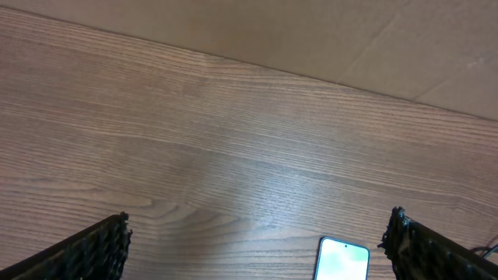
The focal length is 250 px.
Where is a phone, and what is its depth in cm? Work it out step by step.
Pixel: (343, 257)
Edge pixels: (317, 258), (367, 264)
Span in the image = √((367 - 317)² + (264 - 258)²) = 50 px
Real span ≈ 7.5 cm
Distance = focal length × real span / span in the image = 250 × 7.5 / 50 = 37.5 cm
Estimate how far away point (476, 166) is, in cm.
43.6
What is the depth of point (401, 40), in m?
0.33
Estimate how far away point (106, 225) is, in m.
0.08
